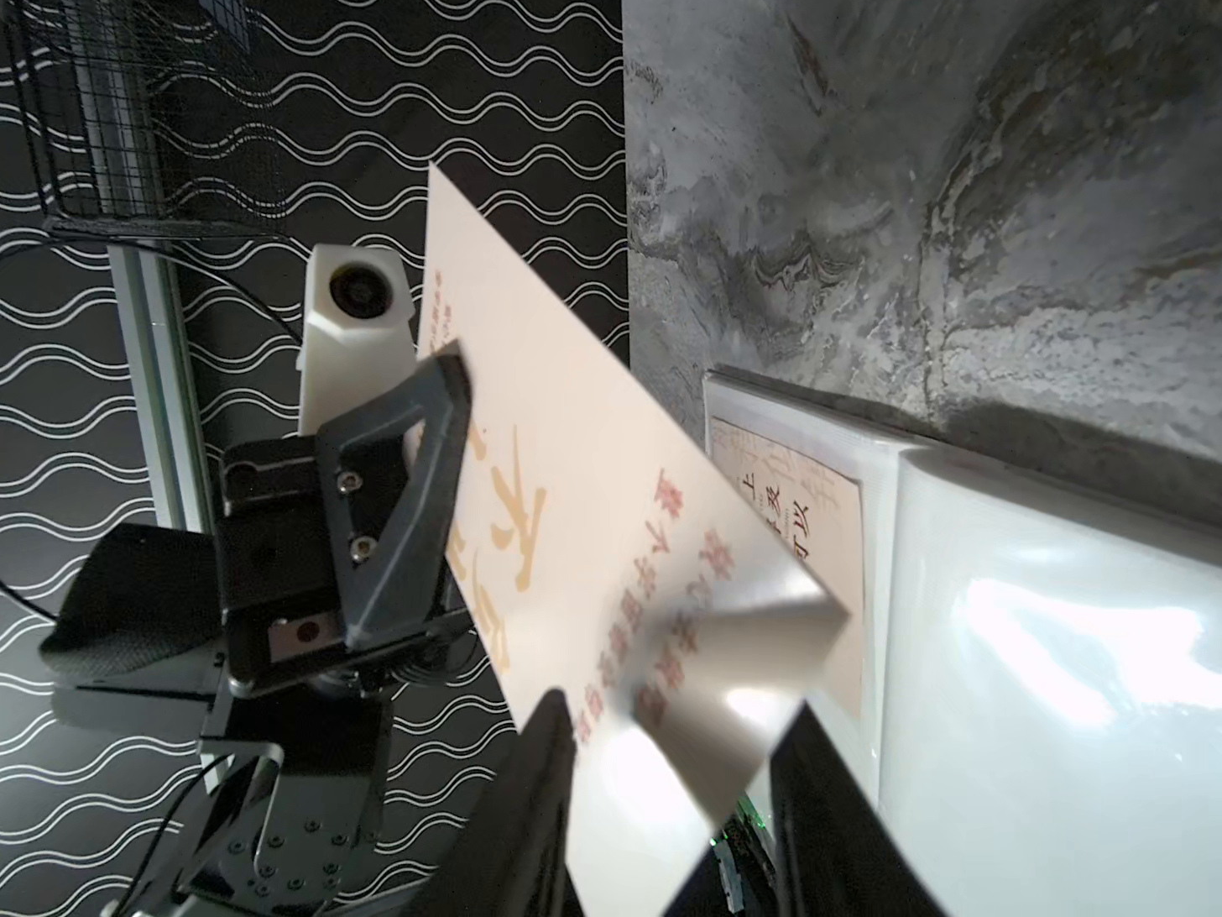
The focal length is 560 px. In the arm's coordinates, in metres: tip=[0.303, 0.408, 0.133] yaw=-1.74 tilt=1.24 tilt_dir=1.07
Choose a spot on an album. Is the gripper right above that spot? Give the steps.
Album: pixel (1113, 694)
Going straight down, the gripper lands at: (677, 724)
Error right in the picture ≈ 0.005 m
Error up in the picture ≈ -0.015 m, ignoring height (the point only appears above the landing spot because of the viewpoint)
Picture right, in the arm's axes = (cos(yaw), sin(yaw)) = (cos(-1.74), sin(-1.74)) = (-0.168, -0.986)
Picture up, in the arm's axes = (-sin(yaw), cos(yaw)) = (0.986, -0.168)
Move = error right · picture right + error up · picture up = 0.005 · (-0.168, -0.986) + (-0.015) · (0.986, -0.168) = (-0.016, -0.002) m
Goal = tip + move = (0.303, 0.408) + (-0.016, -0.002) = (0.287, 0.406) m
Distance to move = √((-0.016)² + (-0.002)²) = 0.016 m
Lined up (within 0.02 m)? 0.016 < 0.02, so yes
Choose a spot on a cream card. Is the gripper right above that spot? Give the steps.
Cream card: pixel (590, 478)
Going straight down, the gripper lands at: (677, 724)
Error right in the picture ≈ -0.016 m
Error up in the picture ≈ 0.037 m
Picture right, in the arm's axes = (cos(yaw), sin(yaw)) = (cos(-1.74), sin(-1.74)) = (-0.168, -0.986)
Picture up, in the arm's axes = (-sin(yaw), cos(yaw)) = (0.986, -0.168)
Move = error right · picture right + error up · picture up = -0.016 · (-0.168, -0.986) + 0.037 · (0.986, -0.168) = (0.039, 0.010) m
Goal = tip + move = (0.303, 0.408) + (0.039, 0.010) = (0.342, 0.418) m
Distance to move = √(0.039² + 0.010²) = 0.040 m
Lined up (within 0.02 m)? 0.040 ≥ 0.02, so no
